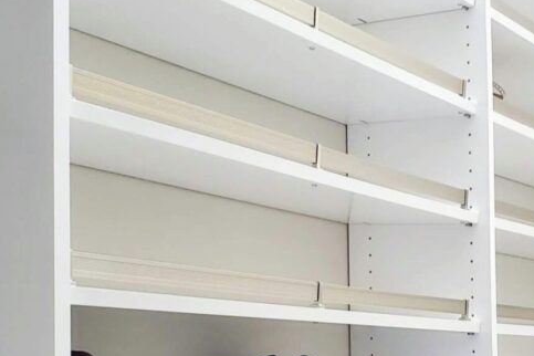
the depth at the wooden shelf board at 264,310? Close to 82.0 in.
